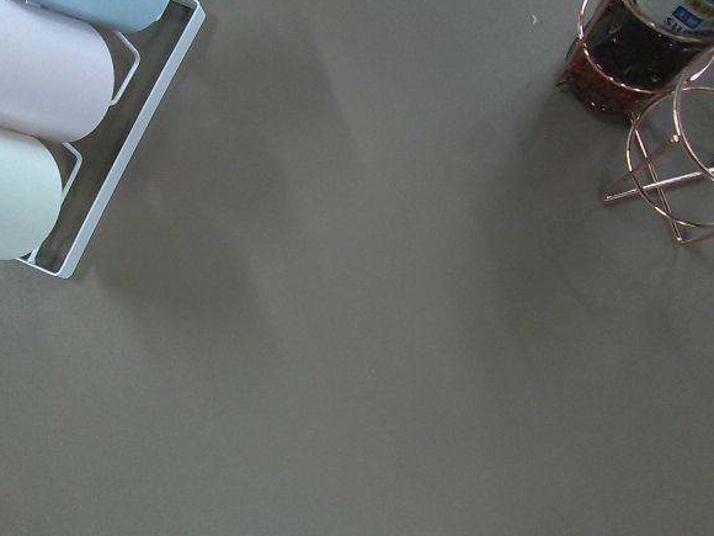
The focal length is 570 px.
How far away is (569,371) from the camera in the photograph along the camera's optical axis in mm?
381

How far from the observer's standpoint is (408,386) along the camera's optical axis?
15.15 inches

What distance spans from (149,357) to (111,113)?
0.612ft

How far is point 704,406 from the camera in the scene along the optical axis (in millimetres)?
372

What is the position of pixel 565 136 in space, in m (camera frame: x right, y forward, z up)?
(0.147, 0.407, 0.093)

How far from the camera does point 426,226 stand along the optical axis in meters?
0.40

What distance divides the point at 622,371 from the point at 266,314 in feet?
0.79

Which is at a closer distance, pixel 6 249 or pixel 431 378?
pixel 6 249

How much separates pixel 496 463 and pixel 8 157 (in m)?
0.34

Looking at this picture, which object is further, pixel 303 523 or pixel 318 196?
pixel 318 196

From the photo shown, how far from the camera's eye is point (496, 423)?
14.86 inches

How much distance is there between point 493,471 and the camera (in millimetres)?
373

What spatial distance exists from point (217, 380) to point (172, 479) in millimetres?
72

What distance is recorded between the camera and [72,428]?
15.48 inches

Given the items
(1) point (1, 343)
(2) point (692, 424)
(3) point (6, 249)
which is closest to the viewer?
(3) point (6, 249)

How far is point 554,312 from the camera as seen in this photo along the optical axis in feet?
1.27

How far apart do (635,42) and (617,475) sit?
0.26 meters

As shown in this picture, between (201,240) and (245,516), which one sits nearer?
(245,516)

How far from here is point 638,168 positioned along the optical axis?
1.082 ft

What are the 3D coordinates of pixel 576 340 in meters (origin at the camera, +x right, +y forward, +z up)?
(0.146, 0.384, -0.048)

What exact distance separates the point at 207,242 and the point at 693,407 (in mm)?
345

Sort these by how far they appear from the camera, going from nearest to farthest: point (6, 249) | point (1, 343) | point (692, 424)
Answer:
point (6, 249), point (692, 424), point (1, 343)

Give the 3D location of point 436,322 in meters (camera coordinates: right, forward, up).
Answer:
(0.054, 0.391, -0.037)
